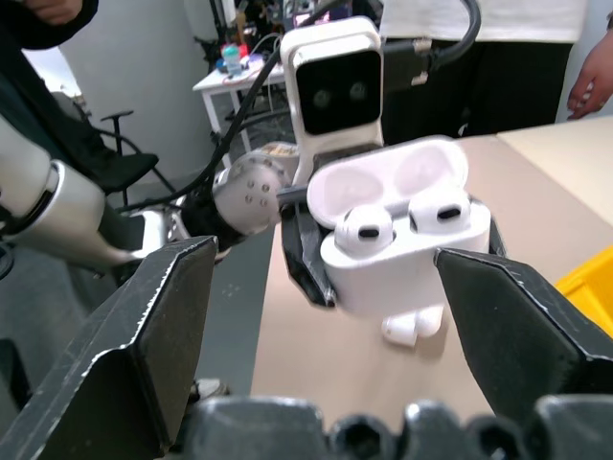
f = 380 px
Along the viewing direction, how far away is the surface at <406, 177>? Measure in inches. 5
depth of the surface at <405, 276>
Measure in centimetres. 12
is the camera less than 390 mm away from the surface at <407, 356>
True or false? True
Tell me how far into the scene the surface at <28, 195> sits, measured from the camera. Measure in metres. 0.24
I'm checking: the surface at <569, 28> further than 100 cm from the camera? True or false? False
